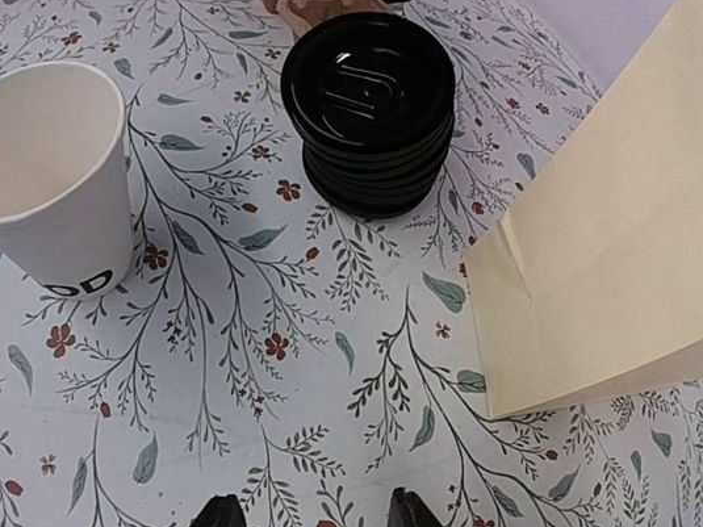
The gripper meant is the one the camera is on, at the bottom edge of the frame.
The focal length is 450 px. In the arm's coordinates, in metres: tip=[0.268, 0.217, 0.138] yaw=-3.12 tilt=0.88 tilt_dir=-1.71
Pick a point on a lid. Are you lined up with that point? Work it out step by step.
Lid: pixel (367, 78)
Going straight down, the gripper lands at: (265, 492)
Gap right in the image ≈ 0.044 m
Gap up in the image ≈ 0.203 m
Image right, in the arm's axes = (cos(yaw), sin(yaw)) = (cos(-3.12), sin(-3.12)) = (-1.000, -0.022)
Image up, in the arm's axes = (-sin(yaw), cos(yaw)) = (0.022, -1.000)
Move = gap right · image right + gap up · image up = 0.044 · (-1.000, -0.022) + 0.203 · (0.022, -1.000) = (-0.040, -0.204) m
New position = tip + move = (0.268, 0.217) + (-0.040, -0.204) = (0.228, 0.013) m
Distance to move = √((-0.040)² + (-0.204)²) = 0.208 m
Lined up (within 0.02 m)? 0.208 ≥ 0.02, so no
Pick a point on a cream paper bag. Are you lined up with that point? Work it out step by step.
Cream paper bag: pixel (598, 275)
Going straight down, the gripper lands at: (265, 492)
Gap right in the image ≈ 0.133 m
Gap up in the image ≈ 0.079 m
Image right, in the arm's axes = (cos(yaw), sin(yaw)) = (cos(-3.12), sin(-3.12)) = (-1.000, -0.022)
Image up, in the arm's axes = (-sin(yaw), cos(yaw)) = (0.022, -1.000)
Move = gap right · image right + gap up · image up = 0.133 · (-1.000, -0.022) + 0.079 · (0.022, -1.000) = (-0.131, -0.082) m
New position = tip + move = (0.268, 0.217) + (-0.131, -0.082) = (0.137, 0.135) m
Distance to move = √((-0.131)² + (-0.082)²) = 0.155 m
Lined up (within 0.02 m)? 0.155 ≥ 0.02, so no
